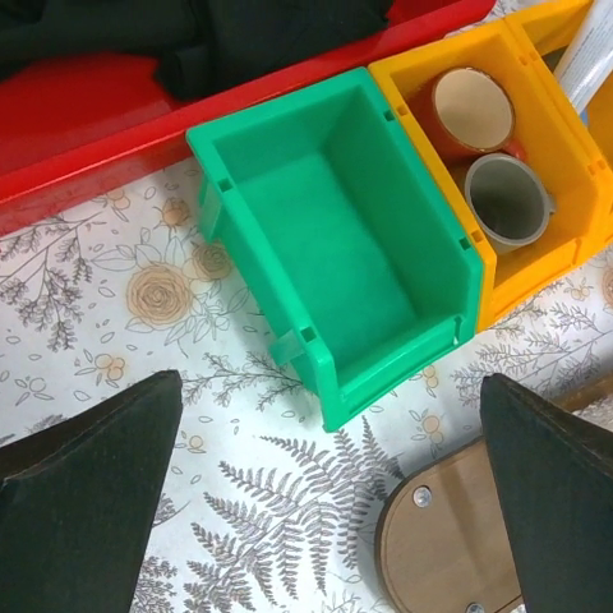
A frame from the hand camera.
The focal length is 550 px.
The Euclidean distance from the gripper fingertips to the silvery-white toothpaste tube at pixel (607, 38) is 0.40 meters.
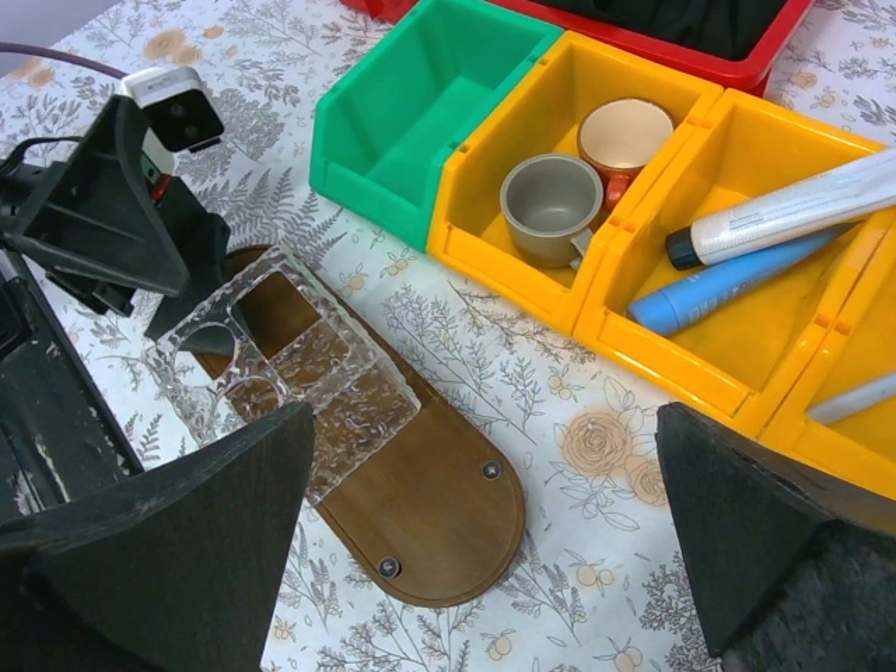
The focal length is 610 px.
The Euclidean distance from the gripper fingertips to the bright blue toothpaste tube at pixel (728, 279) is 0.27 meters.
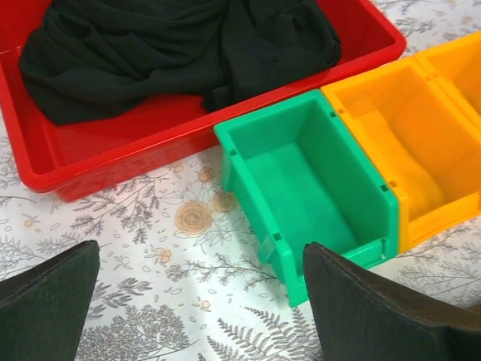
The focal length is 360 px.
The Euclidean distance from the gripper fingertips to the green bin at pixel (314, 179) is 0.29 meters.
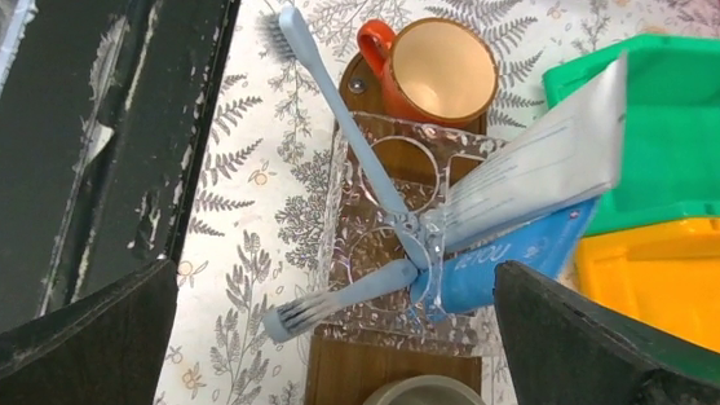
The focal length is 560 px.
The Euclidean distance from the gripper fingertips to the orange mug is 0.20 meters.
